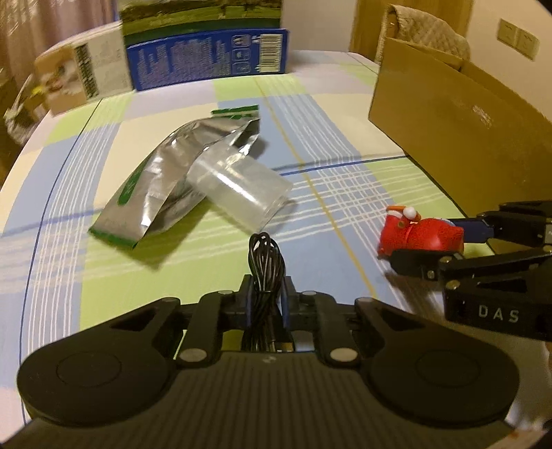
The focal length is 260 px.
the depth at the spot at (x=63, y=255)? -> The spot at (x=63, y=255) sits about 0.176 m away.
From the spot at (x=380, y=69), how far is the spot at (x=360, y=121)? -> That's roughly 0.082 m.
What's the depth to the spot at (x=323, y=181)? -> 0.247 m or so.
Checking: how far is the spot at (x=229, y=121) from my camera right now? -> Roughly 0.234 m from the viewpoint.
Please report the distance between the lens and the spot at (x=380, y=69). -> That's 0.272 m.
Which is farther away in this picture, the spot at (x=346, y=26) or the spot at (x=214, y=36)? -> It would be the spot at (x=346, y=26).
